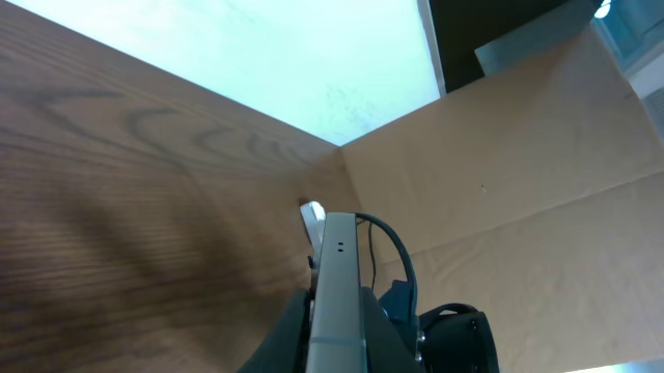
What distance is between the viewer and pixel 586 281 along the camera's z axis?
84.5cm

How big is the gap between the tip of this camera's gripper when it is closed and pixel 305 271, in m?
0.543

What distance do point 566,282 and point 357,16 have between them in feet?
2.737

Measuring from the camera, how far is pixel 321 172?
89.4cm

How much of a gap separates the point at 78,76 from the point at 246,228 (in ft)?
0.906

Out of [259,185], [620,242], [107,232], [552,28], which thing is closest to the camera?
[107,232]

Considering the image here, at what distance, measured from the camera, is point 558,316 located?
86.3 cm

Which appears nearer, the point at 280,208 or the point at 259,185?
the point at 259,185

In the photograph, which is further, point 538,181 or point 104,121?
point 538,181

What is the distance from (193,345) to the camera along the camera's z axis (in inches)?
13.76

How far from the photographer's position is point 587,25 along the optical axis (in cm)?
86.2

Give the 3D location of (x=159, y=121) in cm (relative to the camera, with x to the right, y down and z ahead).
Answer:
(-22.6, -8.4, 43.0)

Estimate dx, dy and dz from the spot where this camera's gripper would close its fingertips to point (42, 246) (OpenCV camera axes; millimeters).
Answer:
(-230, 13, 167)

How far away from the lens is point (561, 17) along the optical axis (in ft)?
2.918

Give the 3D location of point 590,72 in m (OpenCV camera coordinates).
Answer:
(0.656, -0.295, 0.855)

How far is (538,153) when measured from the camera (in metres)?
0.890

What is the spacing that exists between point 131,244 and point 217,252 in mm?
119

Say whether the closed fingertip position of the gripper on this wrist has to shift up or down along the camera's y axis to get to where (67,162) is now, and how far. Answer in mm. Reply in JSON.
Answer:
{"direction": "up", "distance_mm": 56}

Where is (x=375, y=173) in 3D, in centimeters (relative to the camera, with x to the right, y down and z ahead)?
(12.8, -4.2, 107.4)

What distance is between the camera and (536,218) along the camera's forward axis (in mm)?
889

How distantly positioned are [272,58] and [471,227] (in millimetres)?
712

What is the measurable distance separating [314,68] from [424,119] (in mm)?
497

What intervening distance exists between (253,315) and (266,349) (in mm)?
425

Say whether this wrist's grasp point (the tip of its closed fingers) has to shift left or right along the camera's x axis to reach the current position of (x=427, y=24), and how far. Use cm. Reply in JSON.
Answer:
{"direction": "right", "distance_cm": 17.0}

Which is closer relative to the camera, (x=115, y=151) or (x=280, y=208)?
(x=115, y=151)

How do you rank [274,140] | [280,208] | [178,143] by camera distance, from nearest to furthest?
[178,143]
[280,208]
[274,140]

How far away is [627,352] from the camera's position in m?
0.805
